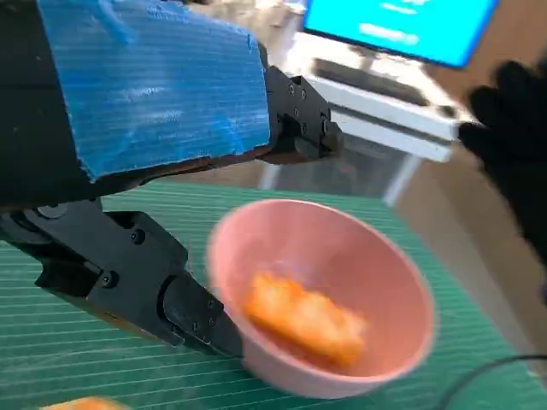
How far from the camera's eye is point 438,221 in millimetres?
2010

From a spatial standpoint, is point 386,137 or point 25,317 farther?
point 386,137

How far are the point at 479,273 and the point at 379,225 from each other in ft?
4.877

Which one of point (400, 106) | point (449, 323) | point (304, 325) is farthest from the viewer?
point (400, 106)

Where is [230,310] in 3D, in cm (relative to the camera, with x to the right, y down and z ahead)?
(-2.7, 6.7, 21.8)

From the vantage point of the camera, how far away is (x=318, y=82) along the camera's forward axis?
102.9cm

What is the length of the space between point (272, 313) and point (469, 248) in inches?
76.56

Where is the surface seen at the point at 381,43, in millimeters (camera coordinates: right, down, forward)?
(360, -539, 1098)

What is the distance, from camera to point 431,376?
331 millimetres

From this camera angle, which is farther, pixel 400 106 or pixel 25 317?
pixel 400 106

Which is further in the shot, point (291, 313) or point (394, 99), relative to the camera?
point (394, 99)

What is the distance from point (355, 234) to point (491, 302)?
1548mm

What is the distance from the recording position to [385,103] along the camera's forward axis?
3.403 feet

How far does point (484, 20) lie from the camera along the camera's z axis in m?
1.033

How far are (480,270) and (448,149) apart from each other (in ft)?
3.096

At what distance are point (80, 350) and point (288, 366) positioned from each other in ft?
0.573

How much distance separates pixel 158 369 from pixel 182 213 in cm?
20.6

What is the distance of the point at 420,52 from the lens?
1099 mm

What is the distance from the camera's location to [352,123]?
1.087 metres

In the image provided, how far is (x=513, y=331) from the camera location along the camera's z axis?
1.413 metres

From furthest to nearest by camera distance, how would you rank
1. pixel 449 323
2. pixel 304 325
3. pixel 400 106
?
pixel 400 106, pixel 449 323, pixel 304 325

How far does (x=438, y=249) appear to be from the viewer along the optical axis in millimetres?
1764

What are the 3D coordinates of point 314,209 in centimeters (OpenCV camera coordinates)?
(4.5, 0.3, 35.6)
